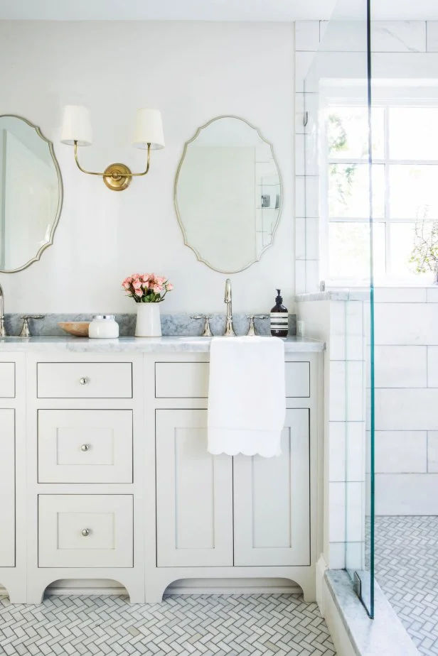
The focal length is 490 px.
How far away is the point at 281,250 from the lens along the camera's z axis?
2.38m

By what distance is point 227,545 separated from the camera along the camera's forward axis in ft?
5.75

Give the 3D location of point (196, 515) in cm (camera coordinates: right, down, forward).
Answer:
(-8, 67, 175)

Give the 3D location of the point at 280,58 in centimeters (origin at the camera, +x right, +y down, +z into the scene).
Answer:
(30, -130, 235)

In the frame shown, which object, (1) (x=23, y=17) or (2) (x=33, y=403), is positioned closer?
(2) (x=33, y=403)

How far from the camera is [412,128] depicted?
2.29 m

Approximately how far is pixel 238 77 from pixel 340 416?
1684mm

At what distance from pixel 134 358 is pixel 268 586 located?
0.99m

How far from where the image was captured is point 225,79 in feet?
7.70

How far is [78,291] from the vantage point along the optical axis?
7.77 ft

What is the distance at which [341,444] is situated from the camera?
1.67 m

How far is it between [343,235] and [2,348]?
1442 millimetres

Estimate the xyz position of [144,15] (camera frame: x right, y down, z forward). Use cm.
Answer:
(-35, -147, 230)

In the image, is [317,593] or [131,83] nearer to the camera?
[317,593]

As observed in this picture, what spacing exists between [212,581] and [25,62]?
8.04ft

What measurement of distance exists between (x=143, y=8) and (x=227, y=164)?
791 mm

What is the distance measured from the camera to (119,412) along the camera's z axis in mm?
1752

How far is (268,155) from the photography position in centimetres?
235

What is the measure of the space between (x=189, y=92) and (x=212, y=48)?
238 millimetres

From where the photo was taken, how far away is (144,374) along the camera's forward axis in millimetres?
1751
